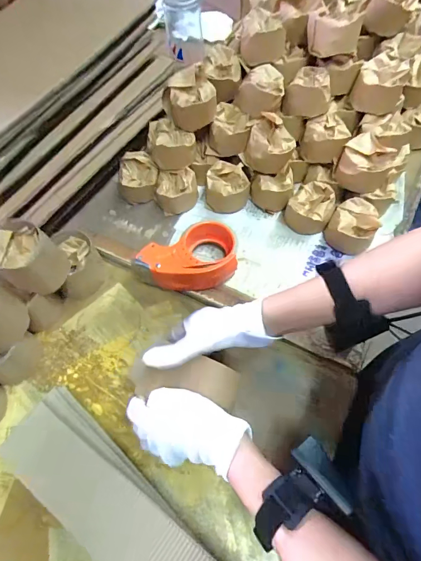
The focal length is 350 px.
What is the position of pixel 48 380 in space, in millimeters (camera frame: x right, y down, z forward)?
(-234, 145, 500)

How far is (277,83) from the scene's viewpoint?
0.577 metres

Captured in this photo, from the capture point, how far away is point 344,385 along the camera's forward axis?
47.7 cm

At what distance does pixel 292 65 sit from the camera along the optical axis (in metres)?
0.596

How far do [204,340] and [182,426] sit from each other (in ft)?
0.317

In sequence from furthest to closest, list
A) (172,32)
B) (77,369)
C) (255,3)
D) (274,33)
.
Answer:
(172,32), (255,3), (274,33), (77,369)

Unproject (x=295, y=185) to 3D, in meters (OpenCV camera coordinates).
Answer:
(0.163, -0.182, 0.660)

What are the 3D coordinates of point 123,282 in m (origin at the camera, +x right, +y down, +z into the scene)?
(-0.145, 0.003, 0.583)

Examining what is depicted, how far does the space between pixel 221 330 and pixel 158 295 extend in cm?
18.0

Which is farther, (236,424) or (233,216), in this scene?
(233,216)

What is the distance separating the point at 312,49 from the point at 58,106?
420mm

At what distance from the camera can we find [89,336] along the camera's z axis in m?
0.532

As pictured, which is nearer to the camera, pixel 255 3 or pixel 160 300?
pixel 160 300

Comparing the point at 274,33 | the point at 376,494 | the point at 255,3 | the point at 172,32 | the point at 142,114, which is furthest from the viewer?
the point at 172,32

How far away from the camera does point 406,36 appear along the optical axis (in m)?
0.614

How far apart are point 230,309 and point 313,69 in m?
0.454

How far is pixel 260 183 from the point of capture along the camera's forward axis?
595mm

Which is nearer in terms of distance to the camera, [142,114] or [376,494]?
[376,494]

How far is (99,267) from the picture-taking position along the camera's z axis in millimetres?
596

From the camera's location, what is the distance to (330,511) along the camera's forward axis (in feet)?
1.027

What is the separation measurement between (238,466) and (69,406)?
0.234 metres

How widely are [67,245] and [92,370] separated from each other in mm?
205

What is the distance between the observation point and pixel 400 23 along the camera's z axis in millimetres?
611
